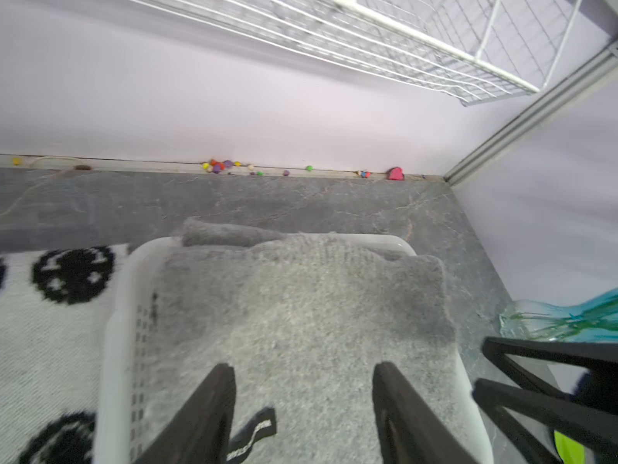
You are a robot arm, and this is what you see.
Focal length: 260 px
Along where the gripper points, the separation between its tips and the black-and-white patterned cloth near (6, 321) is 0.096 meters.
Along where the gripper points, the separation between its tips and the grey folded scarf near (307, 314) is 0.116 meters.
The off-center distance of the black-and-white patterned cloth near (6, 321) from the gripper centerline is 0.241 meters to the left.
The side-to-side move that centers the gripper on the grey folded scarf near (307, 314) is 0.009 meters to the right.
